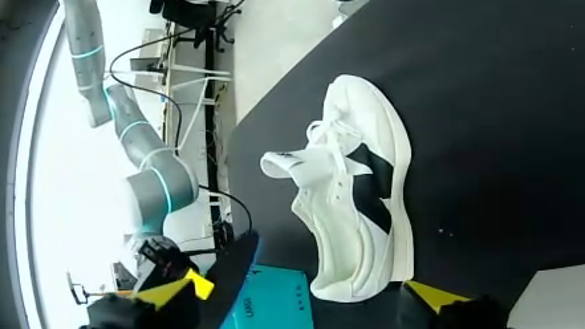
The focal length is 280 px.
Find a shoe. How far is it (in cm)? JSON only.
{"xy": [350, 167], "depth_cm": 29.5}
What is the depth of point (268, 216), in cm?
65.0
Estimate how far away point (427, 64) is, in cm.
29.1
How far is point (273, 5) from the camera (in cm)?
218.2
